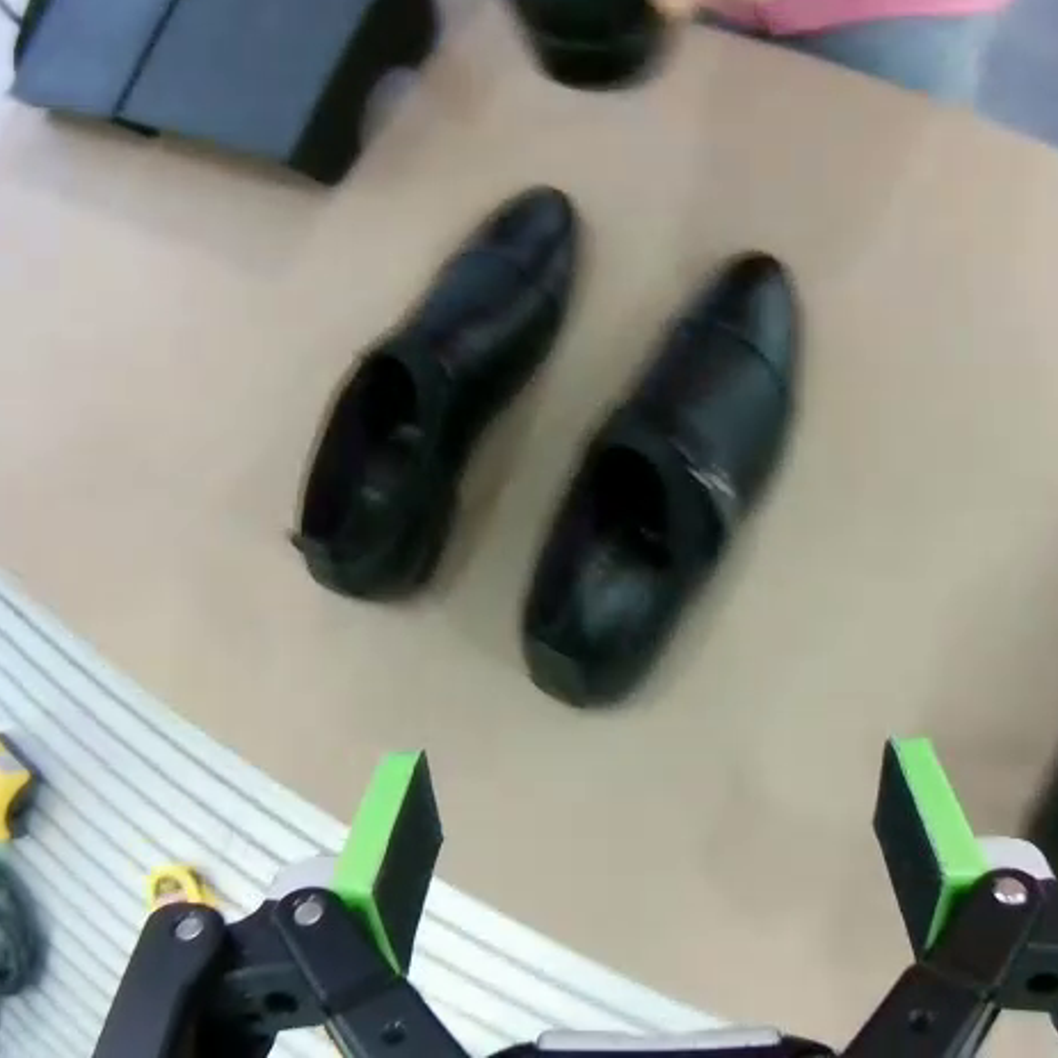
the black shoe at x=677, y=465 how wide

about 8.0 cm

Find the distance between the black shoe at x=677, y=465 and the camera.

about 37.9 cm

